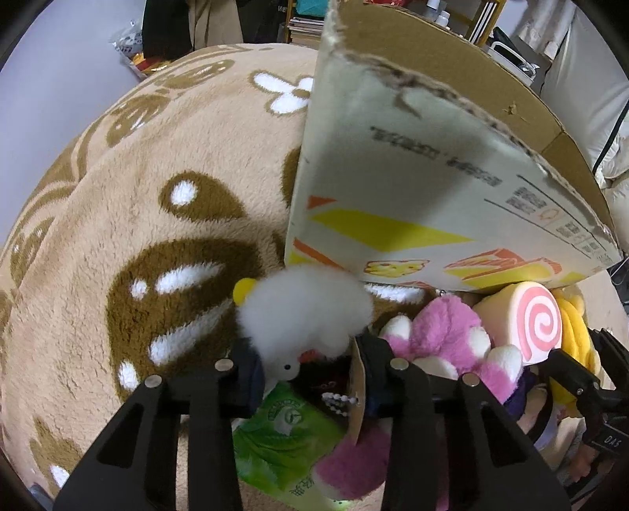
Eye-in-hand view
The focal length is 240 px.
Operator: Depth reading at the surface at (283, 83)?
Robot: Estimated at 0.200 m.
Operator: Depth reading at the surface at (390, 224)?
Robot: Estimated at 0.070 m.
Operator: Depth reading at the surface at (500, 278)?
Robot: Estimated at 0.106 m.
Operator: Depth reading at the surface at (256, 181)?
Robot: Estimated at 0.145 m.
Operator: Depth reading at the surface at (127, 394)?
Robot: Estimated at 0.091 m.
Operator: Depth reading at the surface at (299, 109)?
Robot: Estimated at 0.182 m.
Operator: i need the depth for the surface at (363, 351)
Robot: Around 0.083 m.
